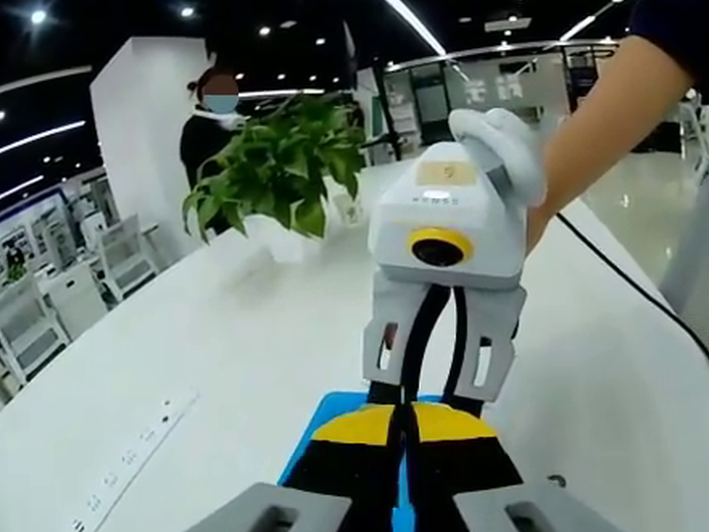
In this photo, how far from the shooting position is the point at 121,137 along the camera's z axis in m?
2.623

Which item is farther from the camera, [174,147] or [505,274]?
[174,147]

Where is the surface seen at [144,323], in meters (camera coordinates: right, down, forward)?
(-0.473, 0.130, 0.648)

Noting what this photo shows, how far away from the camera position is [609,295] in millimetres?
324

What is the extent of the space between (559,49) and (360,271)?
6041 mm

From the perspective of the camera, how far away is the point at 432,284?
18.4 centimetres

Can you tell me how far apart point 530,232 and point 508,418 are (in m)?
0.157

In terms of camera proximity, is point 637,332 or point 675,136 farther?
point 675,136

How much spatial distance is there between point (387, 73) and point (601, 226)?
5.603 metres

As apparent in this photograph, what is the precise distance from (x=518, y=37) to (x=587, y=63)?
1291mm

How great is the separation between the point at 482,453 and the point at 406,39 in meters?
5.828

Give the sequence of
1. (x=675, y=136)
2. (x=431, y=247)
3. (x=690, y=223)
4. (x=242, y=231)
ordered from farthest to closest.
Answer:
(x=675, y=136)
(x=242, y=231)
(x=690, y=223)
(x=431, y=247)

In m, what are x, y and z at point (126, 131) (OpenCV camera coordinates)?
(-2.264, -1.238, 2.564)

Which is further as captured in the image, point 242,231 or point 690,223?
point 242,231

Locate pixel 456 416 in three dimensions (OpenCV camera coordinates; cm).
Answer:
(3.1, 4.8, 9.7)

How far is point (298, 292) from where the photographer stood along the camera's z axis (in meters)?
0.587

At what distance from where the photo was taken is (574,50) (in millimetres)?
3955

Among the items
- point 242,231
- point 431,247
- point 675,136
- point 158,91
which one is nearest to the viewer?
point 431,247

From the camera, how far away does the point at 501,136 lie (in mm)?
128

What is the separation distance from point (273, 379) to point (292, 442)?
0.352 feet

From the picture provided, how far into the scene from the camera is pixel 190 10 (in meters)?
2.447

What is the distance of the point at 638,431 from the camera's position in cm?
17.0

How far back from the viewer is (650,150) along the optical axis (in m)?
3.452
